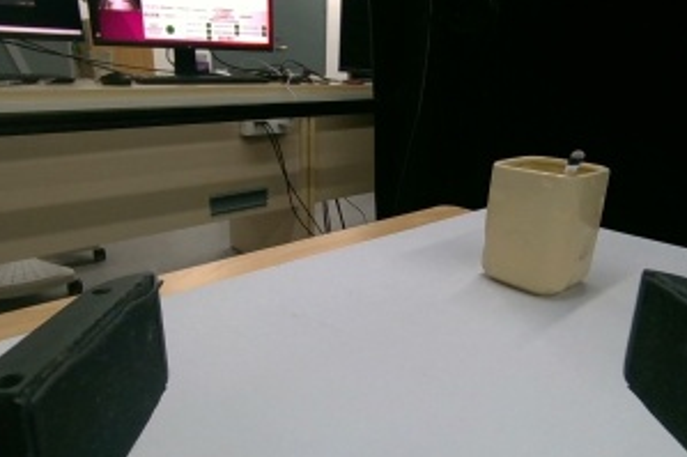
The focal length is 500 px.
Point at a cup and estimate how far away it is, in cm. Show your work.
Pixel: (545, 210)
Edges: (487, 215), (596, 234)
Size in pixels = √((596 − 487)² + (234 − 215)²) = 111 px
True size ≈ 9.5 cm
Depth = focal length × true size / size in pixels = 500 × 9.5 / 111 = 42.8 cm
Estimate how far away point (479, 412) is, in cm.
29.3
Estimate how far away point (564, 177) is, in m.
0.398
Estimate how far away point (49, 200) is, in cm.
128.1
